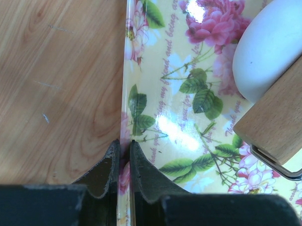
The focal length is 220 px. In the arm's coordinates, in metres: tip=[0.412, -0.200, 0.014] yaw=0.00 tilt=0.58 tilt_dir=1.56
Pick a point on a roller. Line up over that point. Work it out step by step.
Roller: at (295, 106)
Spot straight below the gripper: (125, 144)
Offset right in the image ≈ 0.078 m
Offset up in the image ≈ 0.039 m
Image right, in the arm's axes = (cos(yaw), sin(yaw)) = (cos(0.00), sin(0.00)) = (1.000, 0.000)
Image up, in the arm's axes = (-sin(yaw), cos(yaw)) = (0.000, 1.000)
Move = offset right × image right + offset up × image up = 0.078 × (1.000, 0.000) + 0.039 × (0.000, 1.000) = (0.078, 0.039) m
New position = tip + move = (0.412, -0.200) + (0.078, 0.039) = (0.490, -0.161) m
Distance to move = √(0.078² + 0.039²) = 0.087 m
Lined up to begin with (within 0.02 m)? 0.087 ≥ 0.02, so no
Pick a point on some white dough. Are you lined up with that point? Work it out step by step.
White dough: at (274, 44)
Spot straight below the gripper: (125, 144)
Offset right in the image ≈ 0.074 m
Offset up in the image ≈ 0.067 m
Image right, in the arm's axes = (cos(yaw), sin(yaw)) = (cos(0.00), sin(0.00)) = (1.000, 0.000)
Image up, in the arm's axes = (-sin(yaw), cos(yaw)) = (0.000, 1.000)
Move = offset right × image right + offset up × image up = 0.074 × (1.000, 0.000) + 0.067 × (0.000, 1.000) = (0.074, 0.067) m
New position = tip + move = (0.412, -0.200) + (0.074, 0.067) = (0.486, -0.133) m
Distance to move = √(0.074² + 0.067²) = 0.100 m
Lined up (within 0.02 m)? 0.100 ≥ 0.02, so no
